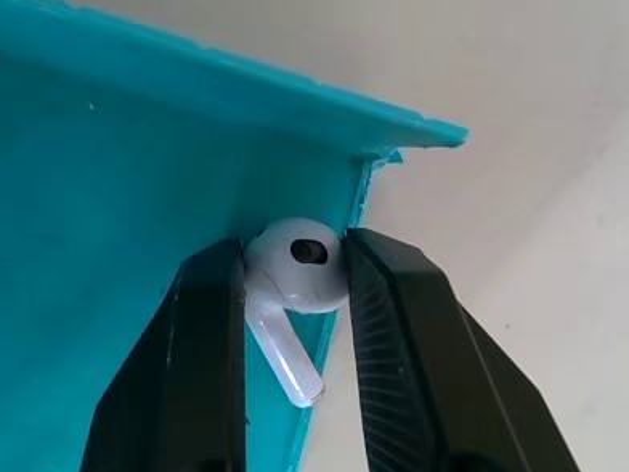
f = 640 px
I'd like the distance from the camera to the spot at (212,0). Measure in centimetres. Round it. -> 11 cm
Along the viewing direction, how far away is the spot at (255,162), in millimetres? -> 115 mm
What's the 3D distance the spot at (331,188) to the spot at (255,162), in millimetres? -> 15 mm
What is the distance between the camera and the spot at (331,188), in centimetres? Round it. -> 12 cm
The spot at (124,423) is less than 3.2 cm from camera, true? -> No
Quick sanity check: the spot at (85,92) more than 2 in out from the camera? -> Yes
